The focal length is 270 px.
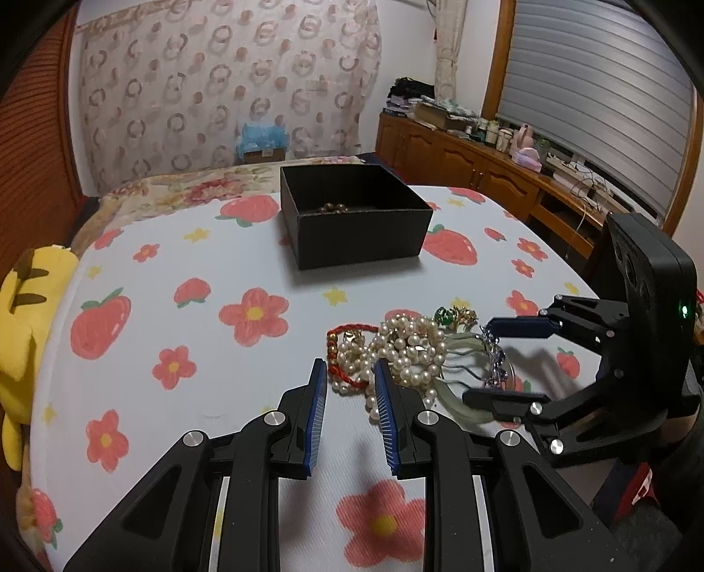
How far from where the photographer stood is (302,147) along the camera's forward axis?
1.870 m

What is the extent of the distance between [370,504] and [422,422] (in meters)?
0.084

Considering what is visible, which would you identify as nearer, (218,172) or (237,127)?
(218,172)

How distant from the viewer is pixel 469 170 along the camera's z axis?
1.346 metres

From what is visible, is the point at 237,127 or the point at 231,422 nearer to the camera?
the point at 231,422

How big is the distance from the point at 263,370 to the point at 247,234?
0.167 meters

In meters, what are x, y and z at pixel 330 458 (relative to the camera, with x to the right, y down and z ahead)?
(-0.012, 0.090, 0.134)

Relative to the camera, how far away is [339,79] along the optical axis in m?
1.554

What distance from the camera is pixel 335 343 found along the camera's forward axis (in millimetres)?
186

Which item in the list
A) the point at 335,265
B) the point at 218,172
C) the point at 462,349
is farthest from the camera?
the point at 218,172

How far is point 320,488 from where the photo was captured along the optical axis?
0.120 metres

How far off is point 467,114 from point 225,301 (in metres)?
1.898

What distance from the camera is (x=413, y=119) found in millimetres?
1625

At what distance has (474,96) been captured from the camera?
1.456 m

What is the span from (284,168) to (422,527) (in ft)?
1.129

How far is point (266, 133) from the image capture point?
1.652m

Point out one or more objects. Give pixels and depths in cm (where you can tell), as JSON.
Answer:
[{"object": "yellow plush toy", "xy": [21, 317]}, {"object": "pearl strand", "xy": [409, 347]}, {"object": "black open box", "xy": [356, 221], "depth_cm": 21.9}, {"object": "red cord bracelet", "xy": [341, 374]}]

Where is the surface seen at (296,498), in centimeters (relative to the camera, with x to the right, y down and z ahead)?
(-3.0, 10.7, 11.5)
